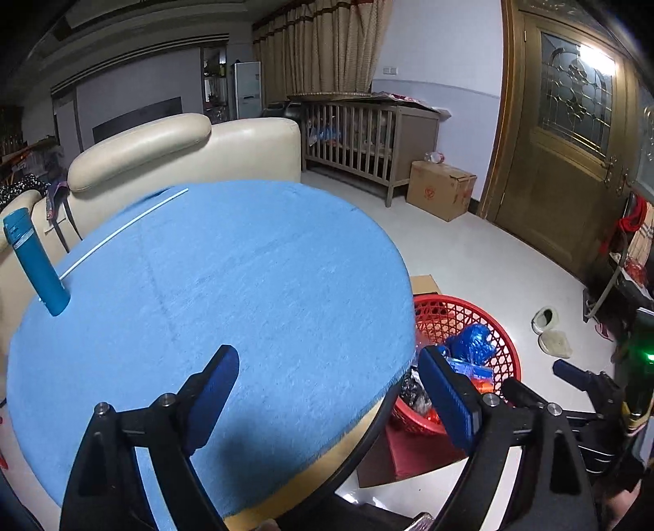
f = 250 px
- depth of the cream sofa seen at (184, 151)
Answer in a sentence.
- Relative to the camera, the cream sofa seen at (184, 151) sits at a depth of 64.2 cm.
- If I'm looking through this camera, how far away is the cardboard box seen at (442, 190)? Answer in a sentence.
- In camera coordinates, the cardboard box seen at (442, 190) has a depth of 175.1 cm.
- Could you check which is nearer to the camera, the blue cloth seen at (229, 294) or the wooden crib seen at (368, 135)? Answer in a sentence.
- Of the blue cloth seen at (229, 294) and the wooden crib seen at (368, 135), the shallower in depth is the blue cloth.
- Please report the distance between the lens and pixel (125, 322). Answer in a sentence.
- From the lens, pixel (125, 322) is about 28.1 cm away.
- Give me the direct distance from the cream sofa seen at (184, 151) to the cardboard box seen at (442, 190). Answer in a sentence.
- The distance of the cream sofa seen at (184, 151) from the cardboard box seen at (442, 190) is about 179.1 cm.
